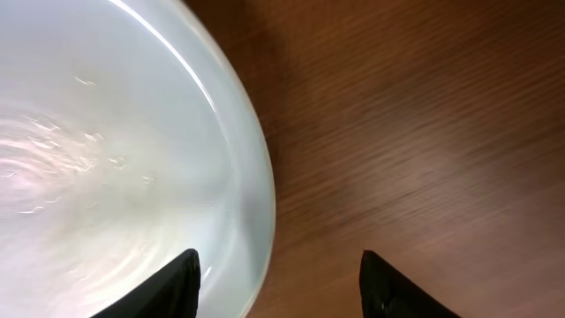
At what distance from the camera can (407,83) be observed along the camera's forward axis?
11.5 centimetres

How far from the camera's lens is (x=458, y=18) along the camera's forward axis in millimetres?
109

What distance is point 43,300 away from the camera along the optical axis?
0.121m

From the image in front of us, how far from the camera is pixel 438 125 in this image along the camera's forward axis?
0.123 meters

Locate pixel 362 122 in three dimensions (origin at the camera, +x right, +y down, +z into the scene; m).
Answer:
(0.034, -0.015, 0.117)

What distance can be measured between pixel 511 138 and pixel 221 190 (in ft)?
0.437

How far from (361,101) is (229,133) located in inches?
2.12

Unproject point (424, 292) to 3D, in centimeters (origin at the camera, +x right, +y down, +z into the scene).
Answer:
(3.3, 3.1, 6.6)

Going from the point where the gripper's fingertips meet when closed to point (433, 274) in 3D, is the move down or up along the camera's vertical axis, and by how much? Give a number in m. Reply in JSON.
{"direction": "down", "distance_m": 0.027}

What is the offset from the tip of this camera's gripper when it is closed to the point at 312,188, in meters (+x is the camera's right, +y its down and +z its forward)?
(0.014, -0.022, 0.029)

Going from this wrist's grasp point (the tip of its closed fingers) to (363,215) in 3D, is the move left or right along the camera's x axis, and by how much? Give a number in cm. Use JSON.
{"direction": "right", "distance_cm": 3.9}

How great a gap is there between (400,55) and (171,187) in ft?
0.339

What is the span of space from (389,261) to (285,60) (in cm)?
11.0

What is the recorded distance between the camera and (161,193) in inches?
4.47

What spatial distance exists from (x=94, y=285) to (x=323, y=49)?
137 mm

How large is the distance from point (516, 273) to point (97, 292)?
0.216m

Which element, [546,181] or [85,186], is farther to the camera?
[546,181]

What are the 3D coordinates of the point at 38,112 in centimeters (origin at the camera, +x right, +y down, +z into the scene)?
(-8.3, -1.5, 9.7)

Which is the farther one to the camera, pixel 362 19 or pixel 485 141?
pixel 485 141

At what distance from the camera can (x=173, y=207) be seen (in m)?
0.116

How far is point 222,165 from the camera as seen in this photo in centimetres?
11.3

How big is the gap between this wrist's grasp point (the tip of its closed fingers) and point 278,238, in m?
0.035

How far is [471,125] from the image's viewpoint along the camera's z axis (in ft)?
0.412

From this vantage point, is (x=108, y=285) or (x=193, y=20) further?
(x=108, y=285)

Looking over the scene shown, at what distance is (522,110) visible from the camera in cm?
12.7
